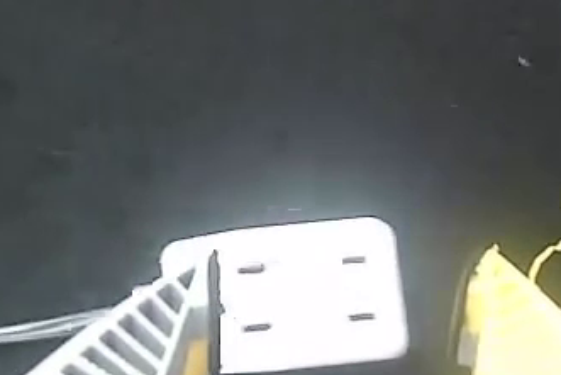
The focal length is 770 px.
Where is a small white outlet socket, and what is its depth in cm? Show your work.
Location: (302, 294)
Edges: (276, 226), (292, 369)
Size in pixels = √((292 - 276)² + (369 - 226)²) = 144 px
True size ≈ 3.1 cm
Distance from the camera = focal length × true size / size in pixels = 770 × 3.1 / 144 = 16.6 cm
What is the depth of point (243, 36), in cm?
20.3
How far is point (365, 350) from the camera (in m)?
0.164
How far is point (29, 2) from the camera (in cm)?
19.8
